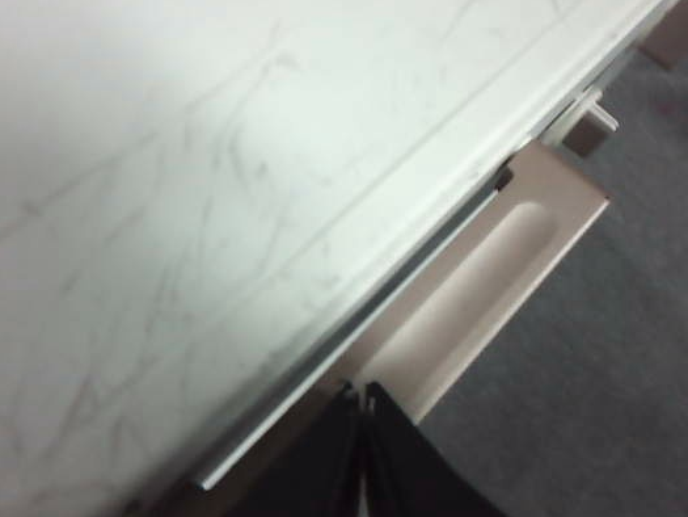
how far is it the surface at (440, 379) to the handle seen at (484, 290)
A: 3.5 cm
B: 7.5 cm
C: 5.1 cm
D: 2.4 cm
D: 2.4 cm
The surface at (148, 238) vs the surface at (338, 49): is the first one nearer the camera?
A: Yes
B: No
A: Yes
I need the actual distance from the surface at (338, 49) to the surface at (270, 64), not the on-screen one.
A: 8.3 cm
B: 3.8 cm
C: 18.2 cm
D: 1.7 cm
D: 1.7 cm
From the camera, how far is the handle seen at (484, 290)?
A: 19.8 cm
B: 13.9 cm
B: 13.9 cm
